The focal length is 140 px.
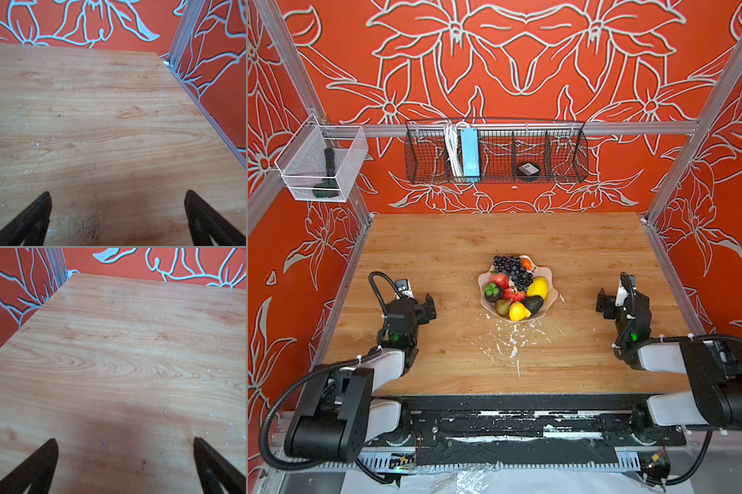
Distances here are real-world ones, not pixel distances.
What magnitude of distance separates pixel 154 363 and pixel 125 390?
0.069 m

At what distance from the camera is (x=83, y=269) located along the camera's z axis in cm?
43.3

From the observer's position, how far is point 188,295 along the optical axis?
0.361 metres

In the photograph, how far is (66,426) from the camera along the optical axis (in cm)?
17.2

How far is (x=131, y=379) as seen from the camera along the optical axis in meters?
0.211

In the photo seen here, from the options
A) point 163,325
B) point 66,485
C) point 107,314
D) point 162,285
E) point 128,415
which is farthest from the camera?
point 162,285

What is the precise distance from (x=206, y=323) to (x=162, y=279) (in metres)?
0.209

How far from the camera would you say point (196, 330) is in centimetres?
27.8

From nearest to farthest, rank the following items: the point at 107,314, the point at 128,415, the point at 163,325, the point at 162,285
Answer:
1. the point at 128,415
2. the point at 163,325
3. the point at 107,314
4. the point at 162,285

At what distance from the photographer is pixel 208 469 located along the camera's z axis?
0.260 ft

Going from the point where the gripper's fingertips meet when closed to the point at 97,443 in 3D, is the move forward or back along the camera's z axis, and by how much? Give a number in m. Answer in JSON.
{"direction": "forward", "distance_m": 0.066}

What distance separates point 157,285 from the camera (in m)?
0.393

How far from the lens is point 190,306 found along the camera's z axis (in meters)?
0.331

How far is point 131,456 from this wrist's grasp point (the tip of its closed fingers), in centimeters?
7.2

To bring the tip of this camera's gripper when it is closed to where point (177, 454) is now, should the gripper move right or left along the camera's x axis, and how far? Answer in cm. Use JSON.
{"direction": "right", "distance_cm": 6.0}

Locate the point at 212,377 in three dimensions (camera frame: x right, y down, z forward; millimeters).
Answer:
(139, 10, 213)

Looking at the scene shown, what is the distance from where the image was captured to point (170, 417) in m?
0.179

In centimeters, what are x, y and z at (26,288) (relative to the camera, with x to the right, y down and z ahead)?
(-24.6, -19.6, 34.8)

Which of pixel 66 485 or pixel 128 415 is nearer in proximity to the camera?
pixel 66 485

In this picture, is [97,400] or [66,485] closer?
[66,485]

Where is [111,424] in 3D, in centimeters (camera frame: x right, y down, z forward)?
(-1.4, 6.2, 17.4)

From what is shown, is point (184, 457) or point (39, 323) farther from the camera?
point (39, 323)

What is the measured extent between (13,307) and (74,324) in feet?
0.539

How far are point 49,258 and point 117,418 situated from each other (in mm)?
480

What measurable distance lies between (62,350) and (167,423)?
0.203m

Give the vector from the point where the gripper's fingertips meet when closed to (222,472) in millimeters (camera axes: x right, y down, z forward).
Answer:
(48, -2, -28)

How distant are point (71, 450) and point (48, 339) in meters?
0.192
